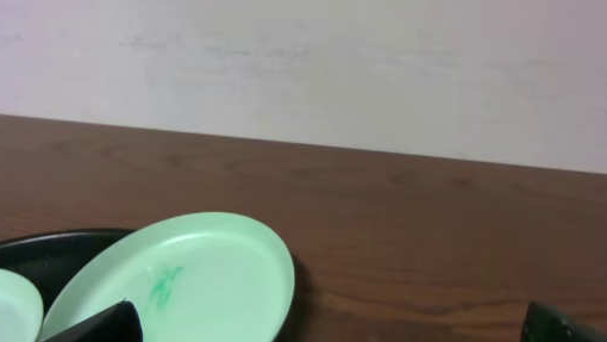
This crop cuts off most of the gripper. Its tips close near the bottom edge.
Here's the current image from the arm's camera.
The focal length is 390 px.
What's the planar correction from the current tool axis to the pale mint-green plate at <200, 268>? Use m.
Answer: left: 0.105, down: 0.119
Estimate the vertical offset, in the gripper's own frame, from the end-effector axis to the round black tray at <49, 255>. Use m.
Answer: down: 0.130
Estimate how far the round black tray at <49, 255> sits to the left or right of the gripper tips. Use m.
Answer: left: 0.260
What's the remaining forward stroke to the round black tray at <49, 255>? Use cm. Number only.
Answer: 22.8
